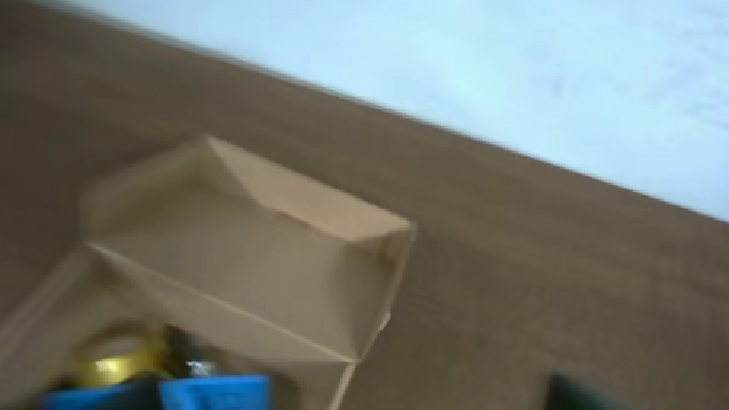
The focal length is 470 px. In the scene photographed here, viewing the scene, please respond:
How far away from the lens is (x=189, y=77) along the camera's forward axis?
570mm

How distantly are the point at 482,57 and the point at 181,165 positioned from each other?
12.52 inches

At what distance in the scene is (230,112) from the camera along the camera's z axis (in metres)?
0.545

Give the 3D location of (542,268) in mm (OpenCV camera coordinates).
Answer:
(180, 65, 479)

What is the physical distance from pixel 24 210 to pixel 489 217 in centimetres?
45.8

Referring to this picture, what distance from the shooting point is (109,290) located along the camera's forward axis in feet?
1.156

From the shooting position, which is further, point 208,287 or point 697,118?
point 697,118

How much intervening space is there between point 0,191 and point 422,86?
443mm

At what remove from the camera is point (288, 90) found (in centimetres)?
58.1

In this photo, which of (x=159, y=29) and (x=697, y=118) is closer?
(x=697, y=118)

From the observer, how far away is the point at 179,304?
333 mm

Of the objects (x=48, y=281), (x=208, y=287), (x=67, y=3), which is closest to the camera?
(x=208, y=287)

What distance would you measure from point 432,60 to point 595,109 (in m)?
0.180

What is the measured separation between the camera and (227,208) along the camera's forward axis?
40.2 cm

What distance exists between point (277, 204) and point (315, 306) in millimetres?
125

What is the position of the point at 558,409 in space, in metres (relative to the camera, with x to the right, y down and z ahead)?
(0.037, 0.039, 0.089)

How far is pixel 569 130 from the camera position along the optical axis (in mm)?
532

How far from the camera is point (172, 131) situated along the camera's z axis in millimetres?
516

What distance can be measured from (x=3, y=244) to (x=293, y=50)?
35.4cm

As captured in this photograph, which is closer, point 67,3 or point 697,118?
point 697,118

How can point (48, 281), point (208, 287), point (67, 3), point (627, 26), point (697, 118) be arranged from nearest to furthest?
point (208, 287)
point (48, 281)
point (627, 26)
point (697, 118)
point (67, 3)

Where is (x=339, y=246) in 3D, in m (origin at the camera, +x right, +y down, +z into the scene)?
(-0.021, 0.036, 0.409)

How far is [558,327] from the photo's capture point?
44.1 cm
